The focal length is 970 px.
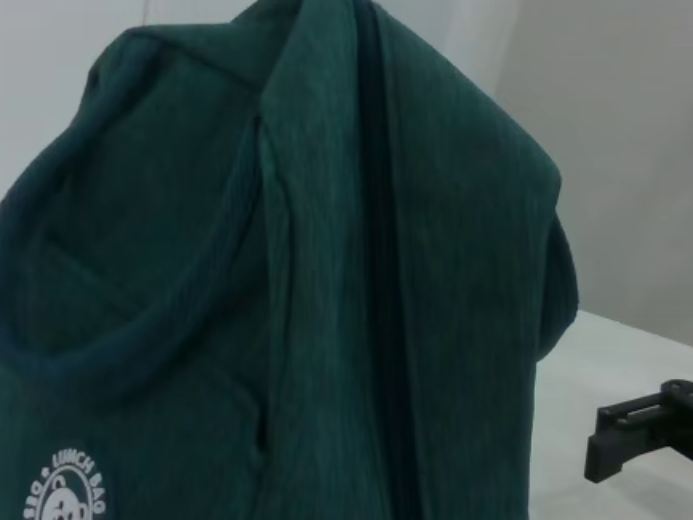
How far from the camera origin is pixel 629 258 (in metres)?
1.623

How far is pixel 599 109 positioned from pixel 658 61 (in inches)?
4.35

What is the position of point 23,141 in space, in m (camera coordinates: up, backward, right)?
(0.079, -0.644, -0.214)

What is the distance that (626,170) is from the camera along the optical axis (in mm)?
1604

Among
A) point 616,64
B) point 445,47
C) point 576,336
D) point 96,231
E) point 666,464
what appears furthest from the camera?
point 616,64

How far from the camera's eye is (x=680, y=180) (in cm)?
158.8

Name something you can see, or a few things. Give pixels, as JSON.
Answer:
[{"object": "small white round logo", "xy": [71, 509]}]

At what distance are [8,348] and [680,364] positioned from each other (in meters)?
0.624

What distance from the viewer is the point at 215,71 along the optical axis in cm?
29.1

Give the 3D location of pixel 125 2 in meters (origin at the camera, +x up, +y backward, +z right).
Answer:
(0.182, -0.695, -0.156)

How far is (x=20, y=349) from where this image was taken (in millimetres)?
309

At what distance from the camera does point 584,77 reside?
1.597 meters

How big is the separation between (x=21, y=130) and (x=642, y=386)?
1.546ft

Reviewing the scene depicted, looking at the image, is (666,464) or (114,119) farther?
(666,464)

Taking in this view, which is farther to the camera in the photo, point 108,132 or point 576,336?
point 576,336

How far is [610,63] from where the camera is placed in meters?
1.586

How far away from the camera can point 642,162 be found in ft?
5.237

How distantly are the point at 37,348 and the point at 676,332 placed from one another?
4.801 ft
